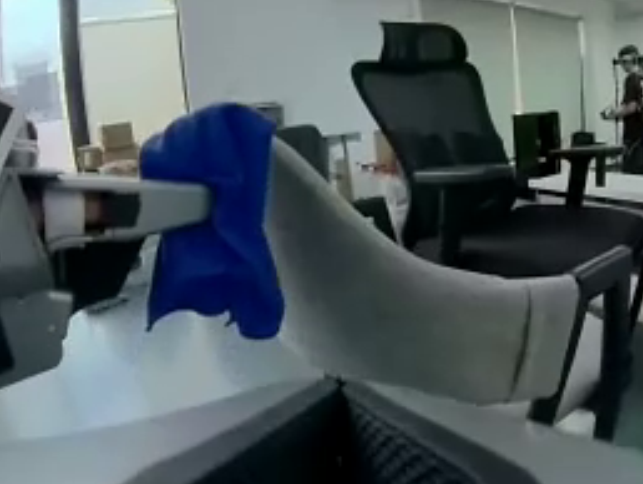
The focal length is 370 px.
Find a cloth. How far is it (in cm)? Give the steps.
Location: (218, 223)
Endpoints: (205, 109), (215, 316)
Size in the image = √((215 − 205)² + (316 − 109)²) = 207 px
Real size ≈ 14.6 cm
Distance = focal length × real size / size in the image = 370 × 14.6 / 207 = 26.1 cm
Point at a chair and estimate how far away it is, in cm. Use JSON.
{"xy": [409, 283], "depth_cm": 28.5}
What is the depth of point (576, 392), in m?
0.406
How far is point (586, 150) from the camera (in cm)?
97.4
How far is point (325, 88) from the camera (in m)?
3.365
